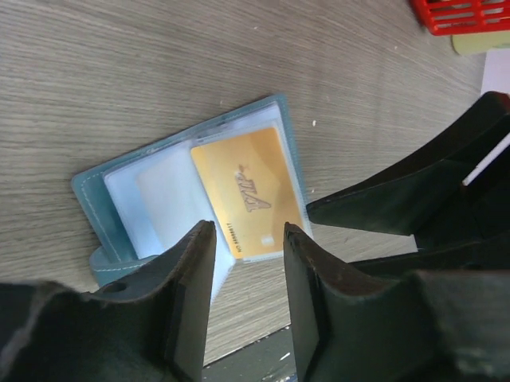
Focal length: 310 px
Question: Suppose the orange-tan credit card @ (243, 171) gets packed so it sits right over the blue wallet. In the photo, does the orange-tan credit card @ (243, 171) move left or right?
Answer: left

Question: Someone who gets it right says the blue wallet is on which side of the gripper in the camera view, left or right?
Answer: left

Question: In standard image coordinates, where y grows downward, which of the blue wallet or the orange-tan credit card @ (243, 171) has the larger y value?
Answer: the blue wallet

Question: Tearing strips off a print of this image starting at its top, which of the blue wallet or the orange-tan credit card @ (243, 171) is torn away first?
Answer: the orange-tan credit card

